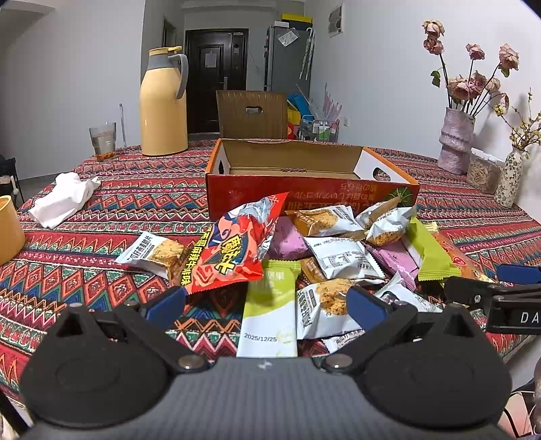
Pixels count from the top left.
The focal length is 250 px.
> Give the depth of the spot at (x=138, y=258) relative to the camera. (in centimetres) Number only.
25.1
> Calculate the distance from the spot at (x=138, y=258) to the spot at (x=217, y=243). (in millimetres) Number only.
93
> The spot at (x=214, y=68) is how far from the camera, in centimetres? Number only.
404.0
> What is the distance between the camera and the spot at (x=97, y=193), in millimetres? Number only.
421
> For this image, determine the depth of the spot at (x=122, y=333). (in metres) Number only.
0.079
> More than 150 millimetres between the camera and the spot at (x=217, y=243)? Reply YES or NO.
YES
